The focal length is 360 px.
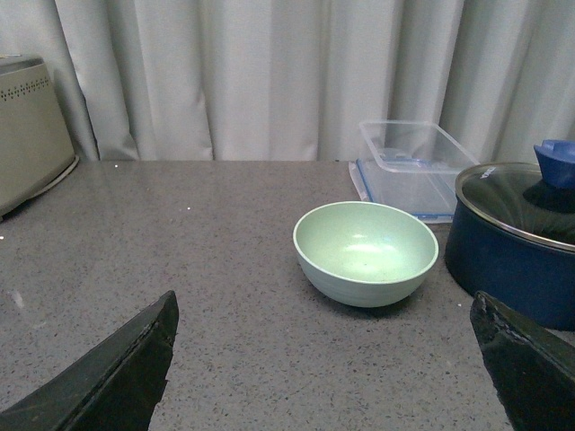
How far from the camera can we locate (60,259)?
42.5 centimetres

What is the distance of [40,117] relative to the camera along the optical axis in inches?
21.79

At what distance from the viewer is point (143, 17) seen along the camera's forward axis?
53.1 centimetres

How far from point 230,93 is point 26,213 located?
0.361 meters

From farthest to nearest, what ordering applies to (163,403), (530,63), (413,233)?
1. (530,63)
2. (413,233)
3. (163,403)

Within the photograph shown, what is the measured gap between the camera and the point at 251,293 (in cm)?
36.5

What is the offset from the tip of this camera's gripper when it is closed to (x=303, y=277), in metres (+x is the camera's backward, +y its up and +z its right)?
(-0.285, -0.039, 0.008)

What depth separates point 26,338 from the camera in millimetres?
320

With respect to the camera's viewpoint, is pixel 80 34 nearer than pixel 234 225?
No

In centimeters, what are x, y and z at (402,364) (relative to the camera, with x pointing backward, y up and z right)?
(-29.2, -11.8, 9.4)

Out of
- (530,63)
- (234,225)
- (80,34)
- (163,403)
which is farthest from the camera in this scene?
(530,63)

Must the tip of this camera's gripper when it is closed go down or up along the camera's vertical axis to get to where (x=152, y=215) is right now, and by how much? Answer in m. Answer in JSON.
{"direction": "up", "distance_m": 0.030}

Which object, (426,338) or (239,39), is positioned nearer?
(426,338)

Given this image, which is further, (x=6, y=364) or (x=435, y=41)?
(x=435, y=41)

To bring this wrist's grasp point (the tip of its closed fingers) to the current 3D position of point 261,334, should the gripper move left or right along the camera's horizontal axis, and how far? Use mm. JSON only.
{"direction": "left", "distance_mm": 31}

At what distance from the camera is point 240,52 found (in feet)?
1.864

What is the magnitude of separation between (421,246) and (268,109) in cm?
37.7

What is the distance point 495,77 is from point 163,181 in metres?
0.590

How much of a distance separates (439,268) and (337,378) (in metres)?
0.190

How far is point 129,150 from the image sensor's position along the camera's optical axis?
0.668 meters

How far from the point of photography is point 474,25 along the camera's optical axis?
0.579 metres

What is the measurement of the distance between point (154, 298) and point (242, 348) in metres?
0.114

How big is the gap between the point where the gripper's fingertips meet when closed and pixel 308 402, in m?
0.197

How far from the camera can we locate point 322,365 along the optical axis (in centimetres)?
29.0

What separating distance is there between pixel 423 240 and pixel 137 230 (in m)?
0.356

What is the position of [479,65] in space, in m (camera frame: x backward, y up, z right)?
(-0.601, 0.262, 0.324)

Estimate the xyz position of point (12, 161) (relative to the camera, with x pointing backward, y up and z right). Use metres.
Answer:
(-0.493, 0.082, -0.384)
